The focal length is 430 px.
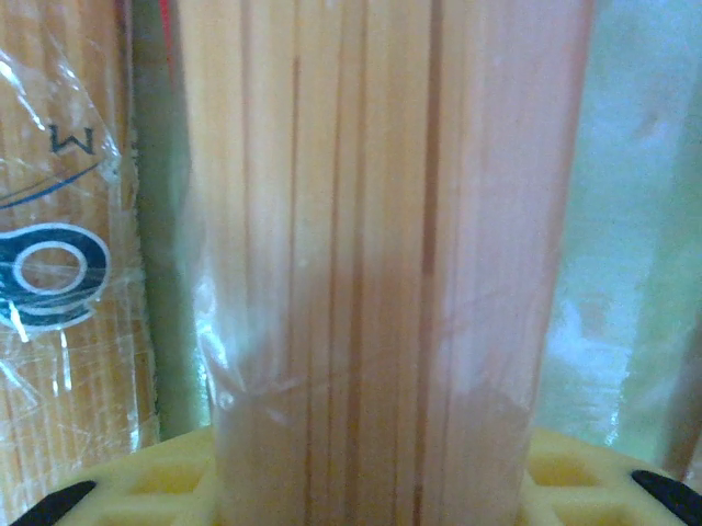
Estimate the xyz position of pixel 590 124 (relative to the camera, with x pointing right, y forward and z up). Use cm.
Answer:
(4.4, 7.9, 2.6)

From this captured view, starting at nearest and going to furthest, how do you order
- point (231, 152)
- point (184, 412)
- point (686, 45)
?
point (231, 152) → point (686, 45) → point (184, 412)

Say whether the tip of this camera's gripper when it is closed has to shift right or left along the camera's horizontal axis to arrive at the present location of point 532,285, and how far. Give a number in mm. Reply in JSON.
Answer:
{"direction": "right", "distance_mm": 20}

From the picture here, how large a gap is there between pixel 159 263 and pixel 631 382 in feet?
0.34

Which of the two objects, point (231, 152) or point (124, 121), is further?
point (124, 121)

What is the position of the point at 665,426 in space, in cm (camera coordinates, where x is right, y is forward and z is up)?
(6.9, 9.4, -3.6)

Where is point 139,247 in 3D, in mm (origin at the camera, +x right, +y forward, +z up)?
(-45, 88, 3)

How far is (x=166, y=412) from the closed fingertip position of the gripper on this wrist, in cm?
4.6

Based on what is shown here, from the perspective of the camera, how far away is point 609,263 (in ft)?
0.28

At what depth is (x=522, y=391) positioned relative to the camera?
0.177 ft

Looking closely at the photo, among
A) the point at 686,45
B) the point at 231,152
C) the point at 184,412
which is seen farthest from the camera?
the point at 184,412

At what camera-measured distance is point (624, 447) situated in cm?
9.5

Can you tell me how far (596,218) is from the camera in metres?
0.08

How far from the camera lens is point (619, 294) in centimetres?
8.7

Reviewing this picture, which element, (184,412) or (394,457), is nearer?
(394,457)

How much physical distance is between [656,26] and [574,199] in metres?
0.03

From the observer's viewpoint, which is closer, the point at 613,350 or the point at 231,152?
the point at 231,152

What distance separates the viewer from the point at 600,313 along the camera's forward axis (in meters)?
0.09

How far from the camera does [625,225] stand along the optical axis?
83 mm

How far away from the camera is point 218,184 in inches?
1.94

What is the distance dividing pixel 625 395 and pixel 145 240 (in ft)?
0.35

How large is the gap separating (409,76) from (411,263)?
0.066 feet

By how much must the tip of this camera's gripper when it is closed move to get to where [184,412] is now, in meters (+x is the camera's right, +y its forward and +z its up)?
(-0.041, 0.005, 0.002)

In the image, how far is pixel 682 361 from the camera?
90mm

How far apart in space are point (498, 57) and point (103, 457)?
10.1cm
